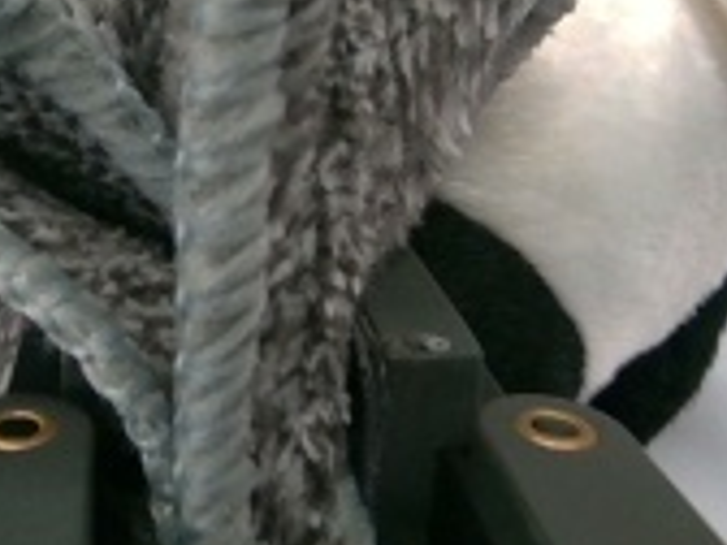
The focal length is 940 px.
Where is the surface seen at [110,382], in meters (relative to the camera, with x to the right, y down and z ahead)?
(-0.020, 0.009, 0.072)

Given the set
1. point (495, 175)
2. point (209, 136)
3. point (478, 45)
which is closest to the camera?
point (209, 136)

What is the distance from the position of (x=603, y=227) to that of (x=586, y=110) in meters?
0.015

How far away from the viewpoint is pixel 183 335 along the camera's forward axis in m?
0.069

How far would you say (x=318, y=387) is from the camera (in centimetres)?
7.9

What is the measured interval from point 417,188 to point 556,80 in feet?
0.137

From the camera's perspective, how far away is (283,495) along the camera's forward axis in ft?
0.255

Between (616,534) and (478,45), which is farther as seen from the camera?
(478,45)

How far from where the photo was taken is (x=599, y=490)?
0.071 m

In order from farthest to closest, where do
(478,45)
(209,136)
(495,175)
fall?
(495,175)
(478,45)
(209,136)

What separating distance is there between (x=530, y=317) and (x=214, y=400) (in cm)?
6.0

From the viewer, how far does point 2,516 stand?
0.061m

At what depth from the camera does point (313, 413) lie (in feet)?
0.258

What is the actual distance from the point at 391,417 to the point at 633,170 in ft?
0.204

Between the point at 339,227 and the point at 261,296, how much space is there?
0.040 ft

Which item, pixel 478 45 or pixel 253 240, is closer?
pixel 253 240

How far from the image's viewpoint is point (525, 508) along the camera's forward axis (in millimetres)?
69

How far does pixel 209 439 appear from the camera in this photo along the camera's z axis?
0.071 metres

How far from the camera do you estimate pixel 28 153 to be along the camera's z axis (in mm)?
75

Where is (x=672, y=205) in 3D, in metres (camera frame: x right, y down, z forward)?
(0.038, -0.009, 0.129)

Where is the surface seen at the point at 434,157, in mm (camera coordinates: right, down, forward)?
(6, -11, 90)

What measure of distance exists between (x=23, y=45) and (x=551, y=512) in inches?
1.97

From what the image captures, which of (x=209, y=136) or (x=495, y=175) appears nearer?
(x=209, y=136)
